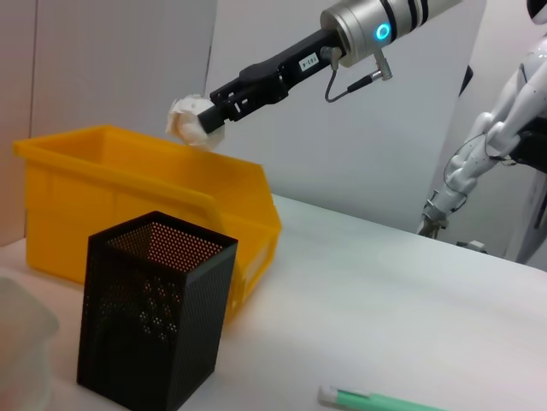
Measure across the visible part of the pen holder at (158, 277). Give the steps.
Physical size ≈ 9.7 cm
Edge pixels: (84, 300), (221, 325)
Apparent size = √((221 - 84)² + (325 - 300)²) = 139 px
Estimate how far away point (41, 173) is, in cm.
45.1
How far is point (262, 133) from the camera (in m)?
0.886
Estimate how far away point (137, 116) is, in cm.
70.6
